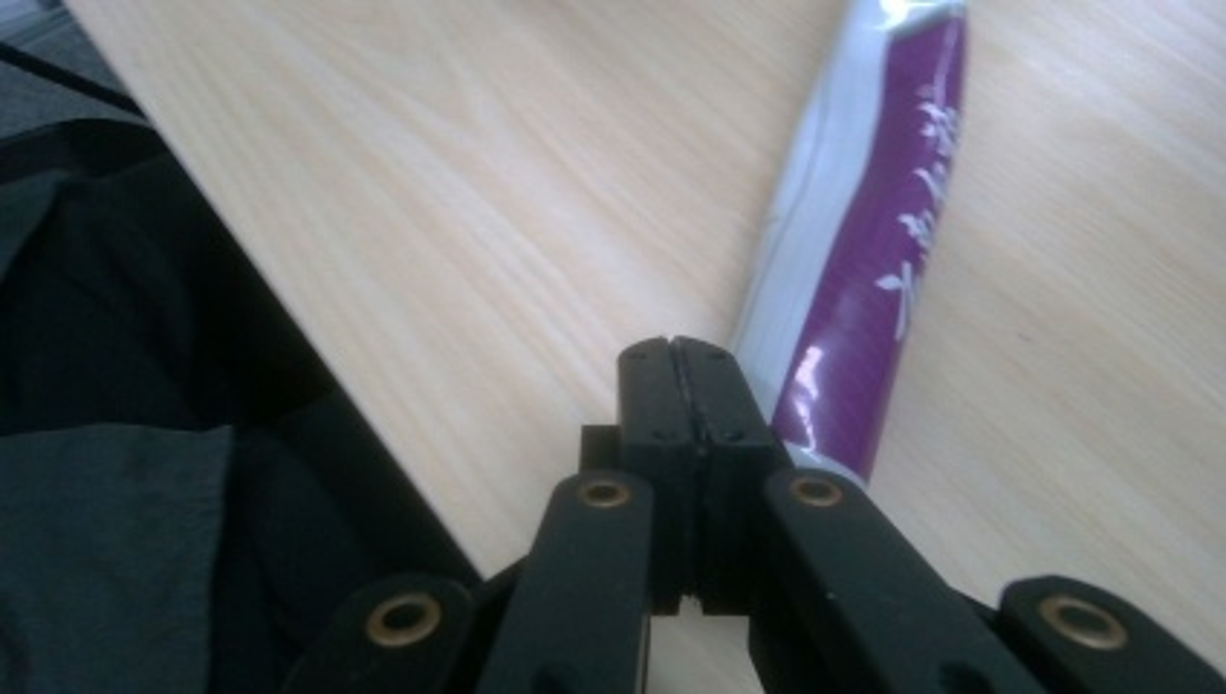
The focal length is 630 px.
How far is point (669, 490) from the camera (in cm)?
7.7
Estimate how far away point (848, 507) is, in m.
0.067
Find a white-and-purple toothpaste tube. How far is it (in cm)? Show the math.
Location: (871, 160)
Edge pixels: (772, 203), (928, 245)
Apparent size = √((928 - 772)² + (245 - 203)²) = 162 px
Real size ≈ 3.6 cm
Distance = focal length × real size / apparent size = 630 × 3.6 / 162 = 14.0 cm
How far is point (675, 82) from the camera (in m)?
0.169
